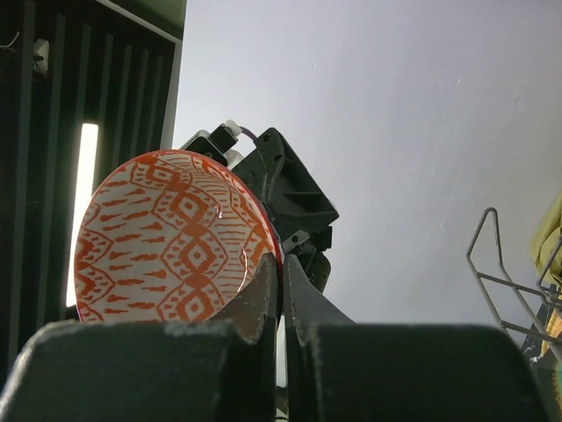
Query: Of the two, the spot at [81, 209] and the spot at [68, 54], which is closest to the camera?
Result: spot at [68, 54]
Query: ok so the spot at [36, 45] and the spot at [112, 155], which one is further away from the camera in this shot
Result: spot at [112, 155]
Query: Distance from the spot at [510, 61] to the spot at [81, 209] (feet)?
Result: 7.3
Query: what is distance of the spot at [464, 123] to the camera
(in feet)
Result: 2.3
Query: Report the depth value at the spot at [235, 154]. (in feet)
Result: 1.1
